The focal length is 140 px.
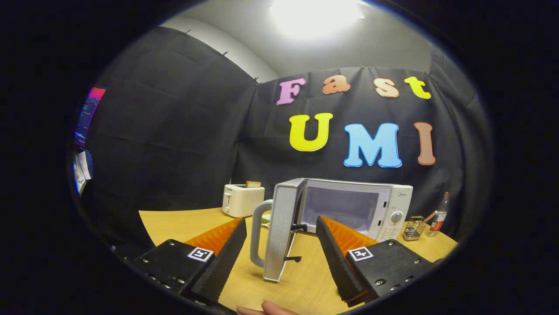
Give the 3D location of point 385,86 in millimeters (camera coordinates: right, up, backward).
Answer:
(735, 629, -683)

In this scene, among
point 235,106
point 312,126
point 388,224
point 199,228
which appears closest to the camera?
point 388,224

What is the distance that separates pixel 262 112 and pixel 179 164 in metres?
0.807

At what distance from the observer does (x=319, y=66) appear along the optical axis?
1866 millimetres

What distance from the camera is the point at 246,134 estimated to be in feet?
3.775

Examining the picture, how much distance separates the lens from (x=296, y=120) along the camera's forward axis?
0.976 metres

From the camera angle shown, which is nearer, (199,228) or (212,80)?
(199,228)

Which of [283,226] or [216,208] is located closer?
[283,226]

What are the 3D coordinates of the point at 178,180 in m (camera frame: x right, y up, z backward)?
(-0.654, -0.124, -0.718)

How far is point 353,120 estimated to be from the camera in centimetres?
77.2

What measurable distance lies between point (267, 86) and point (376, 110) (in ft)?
3.411

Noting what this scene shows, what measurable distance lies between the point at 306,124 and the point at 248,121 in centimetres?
54.4

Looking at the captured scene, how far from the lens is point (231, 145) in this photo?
1.088 metres

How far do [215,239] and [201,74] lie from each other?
1197mm

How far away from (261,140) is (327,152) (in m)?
0.506

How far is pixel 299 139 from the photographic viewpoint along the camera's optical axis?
926 mm

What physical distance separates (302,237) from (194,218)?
414 millimetres

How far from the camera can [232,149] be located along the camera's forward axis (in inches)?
43.24

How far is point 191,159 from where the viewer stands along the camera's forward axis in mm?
799

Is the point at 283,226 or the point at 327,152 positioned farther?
the point at 327,152

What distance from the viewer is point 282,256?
14.0 cm

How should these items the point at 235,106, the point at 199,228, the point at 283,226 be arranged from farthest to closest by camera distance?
the point at 235,106, the point at 199,228, the point at 283,226

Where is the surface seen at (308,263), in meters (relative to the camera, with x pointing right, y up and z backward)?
(0.065, -0.294, -0.274)
